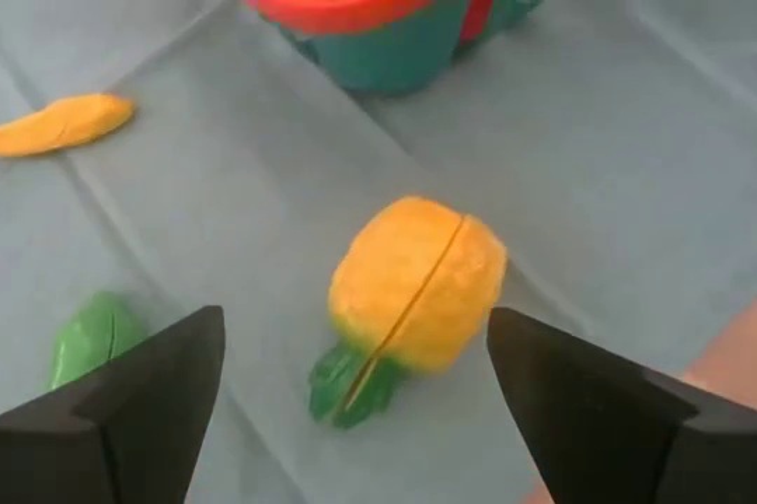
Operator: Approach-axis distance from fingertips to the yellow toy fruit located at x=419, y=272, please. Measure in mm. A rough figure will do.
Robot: 22 mm
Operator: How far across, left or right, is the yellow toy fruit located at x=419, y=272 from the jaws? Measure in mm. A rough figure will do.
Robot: right 16 mm
